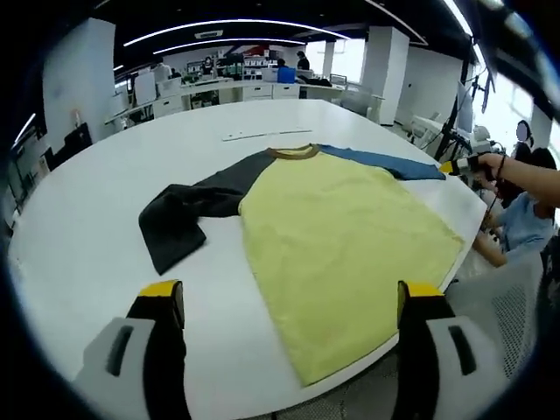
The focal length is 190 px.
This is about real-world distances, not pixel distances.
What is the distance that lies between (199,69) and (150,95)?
386.7cm

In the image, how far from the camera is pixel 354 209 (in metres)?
0.30

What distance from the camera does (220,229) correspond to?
0.839ft

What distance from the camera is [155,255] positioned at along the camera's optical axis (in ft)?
0.67

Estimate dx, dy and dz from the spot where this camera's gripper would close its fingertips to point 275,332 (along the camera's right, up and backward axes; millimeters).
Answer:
(-11, -79, -34)

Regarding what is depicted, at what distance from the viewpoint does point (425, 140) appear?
5.908ft

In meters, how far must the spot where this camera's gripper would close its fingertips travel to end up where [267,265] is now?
0.10

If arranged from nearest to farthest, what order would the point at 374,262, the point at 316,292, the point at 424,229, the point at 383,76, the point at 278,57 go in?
the point at 316,292 → the point at 374,262 → the point at 424,229 → the point at 383,76 → the point at 278,57

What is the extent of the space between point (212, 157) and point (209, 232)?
24.2 cm

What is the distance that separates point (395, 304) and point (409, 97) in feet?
17.49

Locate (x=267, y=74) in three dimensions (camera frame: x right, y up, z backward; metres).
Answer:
(-0.330, 2.075, -2.369)

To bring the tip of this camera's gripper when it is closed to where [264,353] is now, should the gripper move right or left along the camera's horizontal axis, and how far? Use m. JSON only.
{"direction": "left", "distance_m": 0.021}

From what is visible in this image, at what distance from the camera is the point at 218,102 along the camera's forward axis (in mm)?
3761

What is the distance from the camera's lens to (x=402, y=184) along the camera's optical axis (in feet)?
1.26

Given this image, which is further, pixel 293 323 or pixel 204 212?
pixel 204 212

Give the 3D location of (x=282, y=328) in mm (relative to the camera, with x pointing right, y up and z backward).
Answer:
(-6, -127, -161)

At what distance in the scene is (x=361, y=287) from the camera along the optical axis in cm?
19.8

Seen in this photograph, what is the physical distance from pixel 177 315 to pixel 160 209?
207 millimetres

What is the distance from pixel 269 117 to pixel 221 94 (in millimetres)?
4036

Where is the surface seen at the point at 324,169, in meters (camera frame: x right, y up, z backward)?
(0.077, 0.080, -0.388)

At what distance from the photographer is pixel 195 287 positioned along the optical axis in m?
0.19

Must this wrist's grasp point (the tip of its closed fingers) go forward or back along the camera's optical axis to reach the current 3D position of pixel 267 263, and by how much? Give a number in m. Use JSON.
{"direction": "forward", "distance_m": 0.095}

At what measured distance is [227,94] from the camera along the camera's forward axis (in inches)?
142.61

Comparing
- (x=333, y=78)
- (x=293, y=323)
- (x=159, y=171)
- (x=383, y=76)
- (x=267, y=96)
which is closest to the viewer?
(x=293, y=323)

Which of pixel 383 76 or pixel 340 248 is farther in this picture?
pixel 383 76

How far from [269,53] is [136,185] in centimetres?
609.6

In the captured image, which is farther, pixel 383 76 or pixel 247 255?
pixel 383 76
